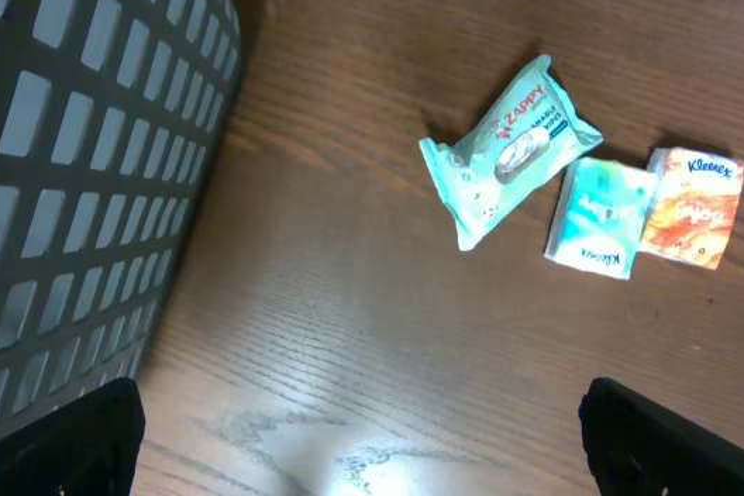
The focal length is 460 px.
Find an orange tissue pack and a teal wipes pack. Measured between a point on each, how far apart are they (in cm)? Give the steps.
Orange tissue pack: pixel (693, 212), depth ≈ 29.7 cm
Teal wipes pack: pixel (530, 137), depth ≈ 29.6 cm
Gap across the image ≈ 11.9 cm
Depth gap = 29.7 - 29.6 = 0.1 cm
Distance = √(gap across the image² + depth gap²) = √(11.9² + 0.1²) = 11.9 cm
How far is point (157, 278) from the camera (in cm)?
30.8
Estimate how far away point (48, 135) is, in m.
0.152
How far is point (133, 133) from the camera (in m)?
0.204
